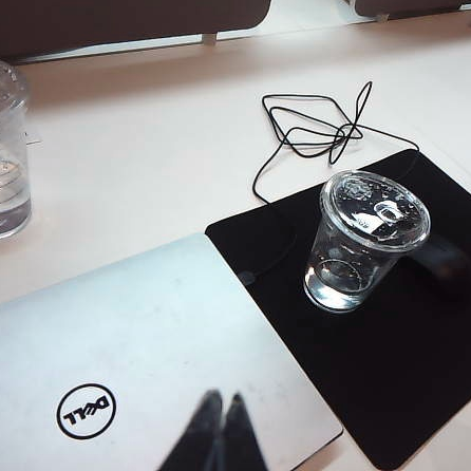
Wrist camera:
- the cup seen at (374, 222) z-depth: 39.3cm
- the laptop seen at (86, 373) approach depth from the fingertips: 19.9cm
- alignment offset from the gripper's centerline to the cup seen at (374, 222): right 9.1cm; down 11.4cm
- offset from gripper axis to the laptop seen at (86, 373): left 13.5cm; down 20.3cm
